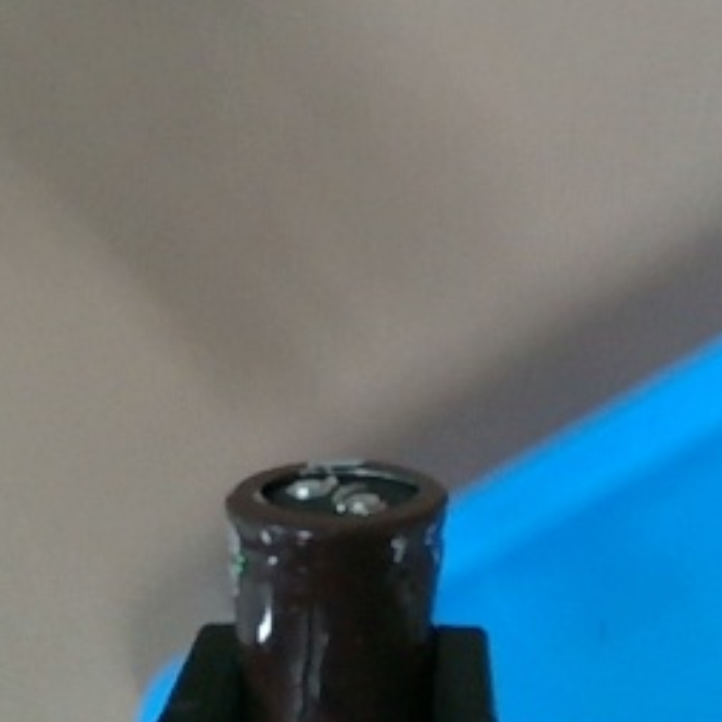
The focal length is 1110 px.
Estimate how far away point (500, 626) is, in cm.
27.4
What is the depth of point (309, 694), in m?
0.133
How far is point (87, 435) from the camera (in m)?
0.286
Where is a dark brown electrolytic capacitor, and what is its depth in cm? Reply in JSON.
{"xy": [338, 543], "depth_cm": 13.0}
